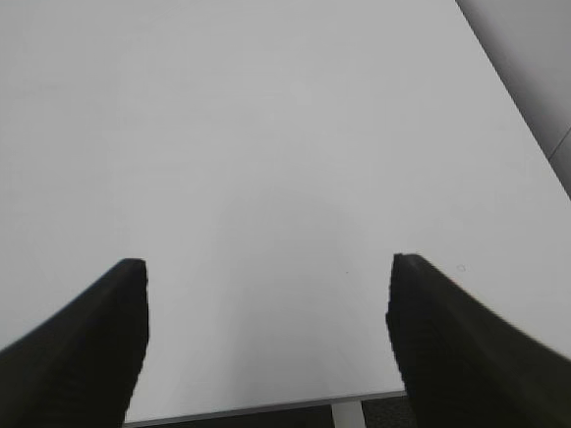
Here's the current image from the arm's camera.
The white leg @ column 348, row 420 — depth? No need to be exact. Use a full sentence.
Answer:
From where the picture was taken, the white leg @ column 348, row 420 is about 35 cm away.
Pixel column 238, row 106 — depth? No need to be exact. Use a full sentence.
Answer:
From where the picture was taken, pixel column 238, row 106 is about 48 cm away.
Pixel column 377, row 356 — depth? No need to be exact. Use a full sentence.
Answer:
From where the picture was taken, pixel column 377, row 356 is about 35 cm away.
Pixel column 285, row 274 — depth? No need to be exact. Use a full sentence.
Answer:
From where the picture was taken, pixel column 285, row 274 is about 38 cm away.
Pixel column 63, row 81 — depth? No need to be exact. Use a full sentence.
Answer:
From where the picture was taken, pixel column 63, row 81 is about 48 cm away.
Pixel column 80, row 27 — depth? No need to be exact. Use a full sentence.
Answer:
From where the picture was taken, pixel column 80, row 27 is about 53 cm away.
